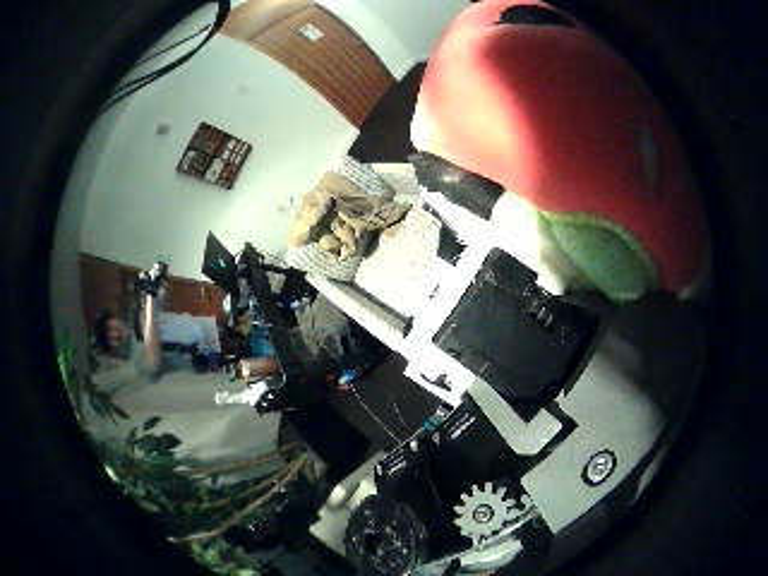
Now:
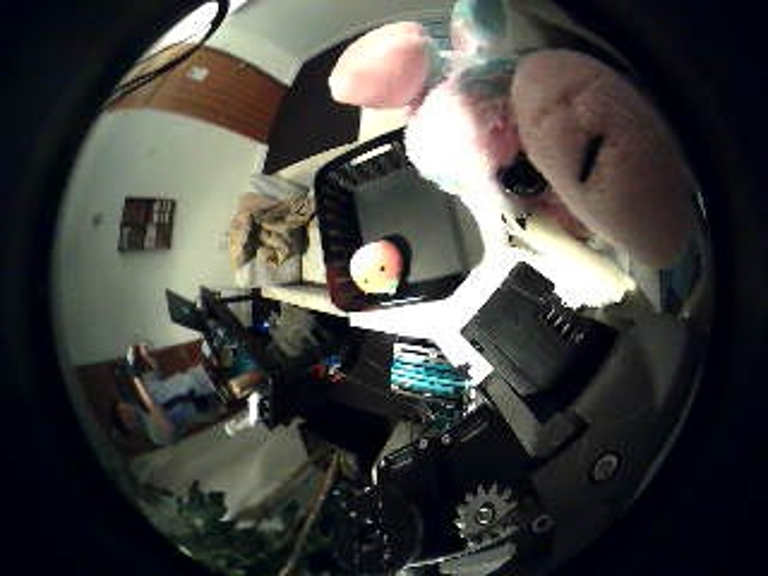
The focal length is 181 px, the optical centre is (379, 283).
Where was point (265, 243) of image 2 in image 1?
[333, 232]
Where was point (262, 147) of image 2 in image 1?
[354, 131]
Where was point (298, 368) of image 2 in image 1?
[316, 373]
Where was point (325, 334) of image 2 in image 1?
[351, 344]
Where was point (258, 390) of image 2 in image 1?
[267, 381]
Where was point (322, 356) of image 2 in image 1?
[341, 366]
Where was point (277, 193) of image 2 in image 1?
[365, 186]
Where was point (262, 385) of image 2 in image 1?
[273, 377]
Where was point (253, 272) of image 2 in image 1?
[308, 255]
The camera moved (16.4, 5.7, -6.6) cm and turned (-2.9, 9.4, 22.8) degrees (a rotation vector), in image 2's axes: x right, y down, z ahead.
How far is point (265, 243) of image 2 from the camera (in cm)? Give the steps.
In image 1: (333, 232)
Lens distortion: too large to triangulate
Estimated depth: about 84.1 cm
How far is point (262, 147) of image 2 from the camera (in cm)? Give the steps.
In image 1: (354, 131)
Lens distortion: too large to triangulate
Estimated depth: about 186.3 cm
